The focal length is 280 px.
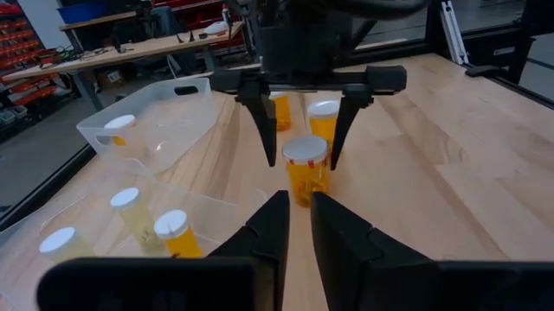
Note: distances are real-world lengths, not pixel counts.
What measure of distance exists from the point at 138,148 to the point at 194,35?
7.068ft

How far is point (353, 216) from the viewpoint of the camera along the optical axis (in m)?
0.08

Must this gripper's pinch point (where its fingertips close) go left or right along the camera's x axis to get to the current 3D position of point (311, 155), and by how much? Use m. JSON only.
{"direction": "right", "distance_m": 0.021}

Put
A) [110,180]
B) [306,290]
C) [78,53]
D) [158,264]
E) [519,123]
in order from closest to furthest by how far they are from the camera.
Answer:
[158,264], [306,290], [519,123], [110,180], [78,53]

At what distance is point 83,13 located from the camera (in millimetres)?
3423

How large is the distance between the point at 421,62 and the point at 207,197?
572 mm

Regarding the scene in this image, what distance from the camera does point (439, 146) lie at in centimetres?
35.9

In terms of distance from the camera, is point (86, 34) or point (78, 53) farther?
point (86, 34)

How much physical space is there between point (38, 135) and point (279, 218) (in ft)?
14.52

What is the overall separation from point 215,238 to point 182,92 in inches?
15.92

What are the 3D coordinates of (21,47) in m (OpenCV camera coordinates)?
(-3.198, -1.386, 3.445)

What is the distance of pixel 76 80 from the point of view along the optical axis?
2.71 meters

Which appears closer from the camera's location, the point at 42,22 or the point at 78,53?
the point at 78,53

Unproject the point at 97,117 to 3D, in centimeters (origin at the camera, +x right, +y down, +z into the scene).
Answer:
(-29.0, -6.5, 44.3)

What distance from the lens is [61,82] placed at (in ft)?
12.62

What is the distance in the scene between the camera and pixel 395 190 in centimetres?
30.6

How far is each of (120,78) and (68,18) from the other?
34.73 inches

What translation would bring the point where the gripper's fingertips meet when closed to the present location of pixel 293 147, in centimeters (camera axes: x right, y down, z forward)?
(0.5, -3.1, 17.8)

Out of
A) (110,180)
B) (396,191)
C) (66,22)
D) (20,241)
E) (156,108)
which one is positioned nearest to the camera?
(396,191)

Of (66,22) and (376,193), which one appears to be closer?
(376,193)

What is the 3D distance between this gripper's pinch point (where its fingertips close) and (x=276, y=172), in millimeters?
260

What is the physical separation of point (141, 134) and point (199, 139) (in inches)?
3.90

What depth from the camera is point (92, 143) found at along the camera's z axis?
0.42m

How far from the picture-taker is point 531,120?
37.2 centimetres

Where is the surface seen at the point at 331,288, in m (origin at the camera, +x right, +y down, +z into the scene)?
(0.015, 0.038, 0.081)

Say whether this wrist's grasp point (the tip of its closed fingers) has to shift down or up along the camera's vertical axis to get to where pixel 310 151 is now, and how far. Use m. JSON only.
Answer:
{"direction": "up", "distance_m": 0.026}

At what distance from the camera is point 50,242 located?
0.23m
